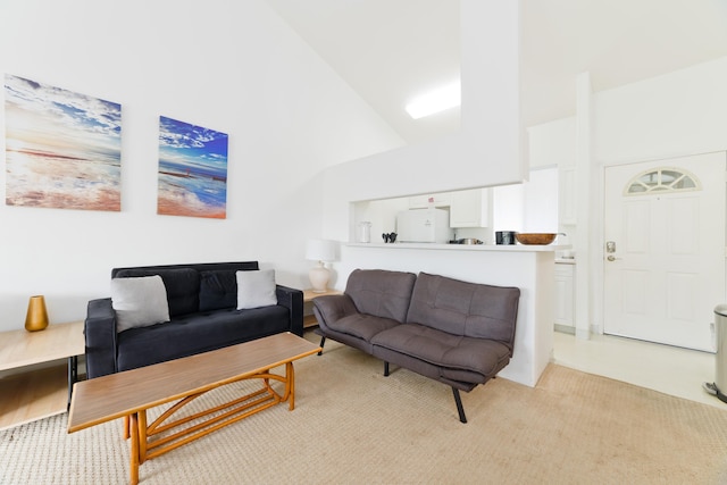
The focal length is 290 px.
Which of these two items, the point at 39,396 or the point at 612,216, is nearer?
the point at 39,396

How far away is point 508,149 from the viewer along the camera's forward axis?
228 centimetres

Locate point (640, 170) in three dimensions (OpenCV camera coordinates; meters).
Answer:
(3.08, -0.80, 3.26)

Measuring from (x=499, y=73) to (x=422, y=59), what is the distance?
5.28 feet

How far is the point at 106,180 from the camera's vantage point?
2.52 metres

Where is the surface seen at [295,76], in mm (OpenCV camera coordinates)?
(-885, -2171, 3832)

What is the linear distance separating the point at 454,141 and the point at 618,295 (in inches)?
108

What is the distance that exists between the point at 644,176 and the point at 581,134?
81cm

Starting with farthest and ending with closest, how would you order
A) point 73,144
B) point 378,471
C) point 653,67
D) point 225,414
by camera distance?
point 653,67 > point 73,144 > point 225,414 > point 378,471

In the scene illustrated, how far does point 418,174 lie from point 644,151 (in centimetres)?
258

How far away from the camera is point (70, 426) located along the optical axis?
1.14 meters

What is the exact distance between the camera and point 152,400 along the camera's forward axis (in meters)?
1.37

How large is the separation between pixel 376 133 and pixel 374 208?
1.26 meters

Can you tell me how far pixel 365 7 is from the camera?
3.27 meters

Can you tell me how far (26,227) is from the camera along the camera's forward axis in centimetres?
222

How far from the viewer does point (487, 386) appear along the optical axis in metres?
2.29

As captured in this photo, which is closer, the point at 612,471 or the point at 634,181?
the point at 612,471

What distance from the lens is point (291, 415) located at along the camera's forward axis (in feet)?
6.16

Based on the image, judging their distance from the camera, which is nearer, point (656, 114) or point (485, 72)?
point (485, 72)

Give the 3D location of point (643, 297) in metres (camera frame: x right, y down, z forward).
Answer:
(3.10, 0.60, 3.24)

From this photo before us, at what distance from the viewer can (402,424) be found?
1.81 metres

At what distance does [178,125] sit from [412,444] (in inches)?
132

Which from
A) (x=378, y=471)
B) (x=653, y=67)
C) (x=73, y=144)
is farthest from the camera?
(x=653, y=67)
